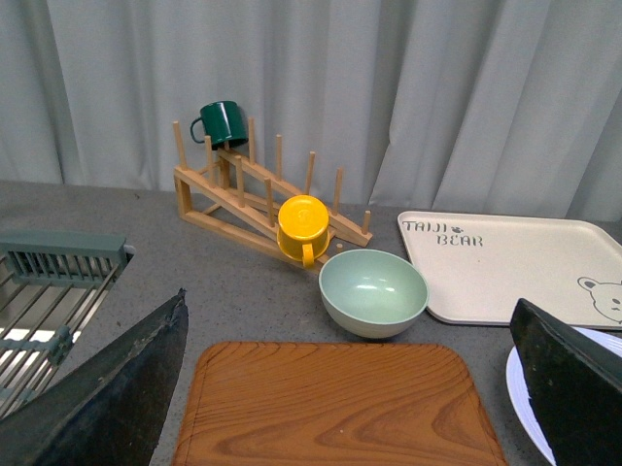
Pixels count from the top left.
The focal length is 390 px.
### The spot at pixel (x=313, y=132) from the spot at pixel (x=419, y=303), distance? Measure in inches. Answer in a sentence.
That's roughly 14.6 inches.

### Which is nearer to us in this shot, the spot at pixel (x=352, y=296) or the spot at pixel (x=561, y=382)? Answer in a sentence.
That's the spot at pixel (x=561, y=382).

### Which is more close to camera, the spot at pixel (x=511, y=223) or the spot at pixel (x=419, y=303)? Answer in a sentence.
It's the spot at pixel (x=419, y=303).

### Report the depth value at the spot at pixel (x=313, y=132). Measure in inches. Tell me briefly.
27.5 inches from the camera.

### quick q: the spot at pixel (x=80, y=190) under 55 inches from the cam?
yes

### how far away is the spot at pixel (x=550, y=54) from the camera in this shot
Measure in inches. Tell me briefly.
Looks like 24.2 inches.

